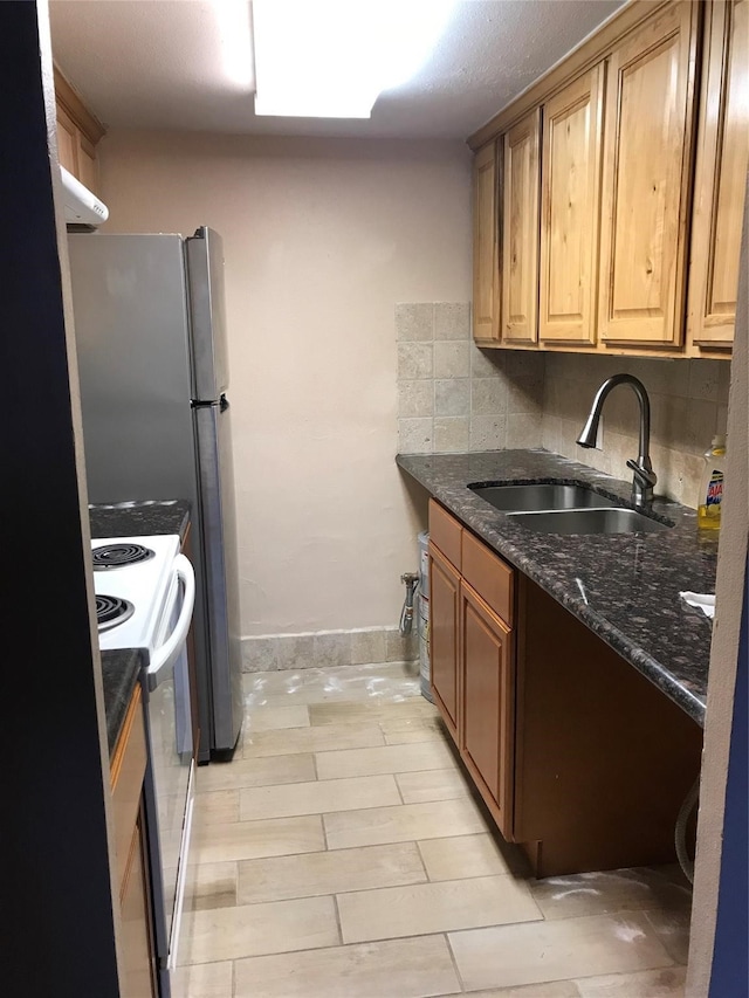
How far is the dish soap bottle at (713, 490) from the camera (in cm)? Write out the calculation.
Endpoints: (717, 437), (706, 531)
Actual size ~ 24.0 cm
Size in pixels = sqrt((717 - 706)**2 + (531 - 437)**2) = 95 px
Focal length ~ 800 px
Distance = focal length * actual size / size in pixels = 800 * 24.0 / 95 = 202.1 cm
